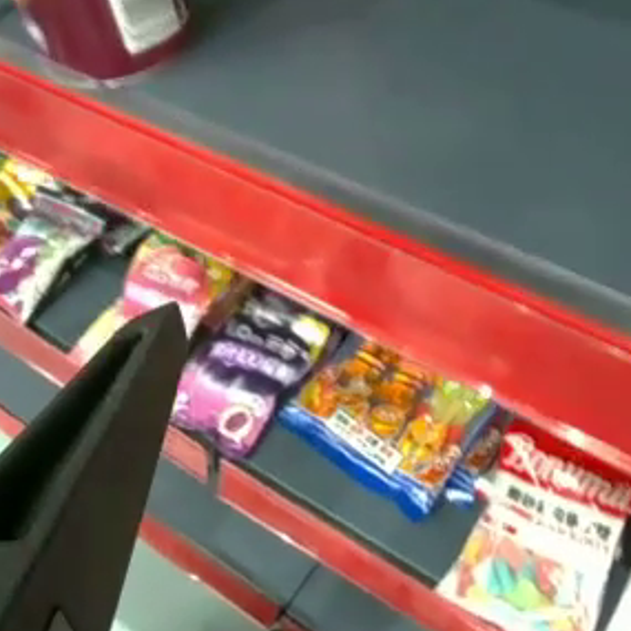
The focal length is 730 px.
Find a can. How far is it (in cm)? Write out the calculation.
Position in the image: (100, 1)
Edge pixels: (25, 18), (187, 18)
Size in the image = 187 - 25 = 162 px
Actual size ≈ 5.8 cm
Distance from the camera = focal length · actual size / size in the image = 730 · 5.8 / 162 = 26.1 cm
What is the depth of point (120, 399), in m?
0.099
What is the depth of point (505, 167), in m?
0.253
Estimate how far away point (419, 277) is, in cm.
23.8
